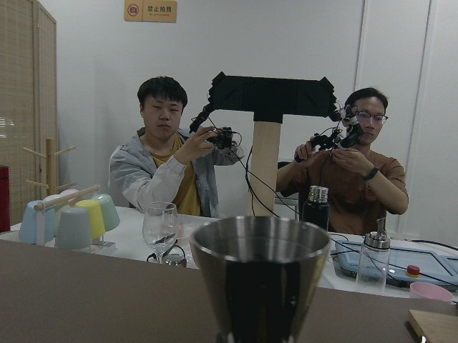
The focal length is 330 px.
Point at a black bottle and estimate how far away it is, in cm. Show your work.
Position in the image: (315, 211)
Edges: (304, 206), (328, 209)
Size in the image = sqrt((328 - 304)^2 + (209 - 206)^2) = 24 px
Real size ≈ 6.5 cm
Depth = focal length * real size / size in the image = 330 * 6.5 / 24 = 89.4 cm
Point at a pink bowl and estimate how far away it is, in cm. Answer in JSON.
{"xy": [420, 289], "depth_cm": 67.6}
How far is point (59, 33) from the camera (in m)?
2.447
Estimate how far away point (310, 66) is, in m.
2.310
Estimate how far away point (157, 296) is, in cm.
52.0
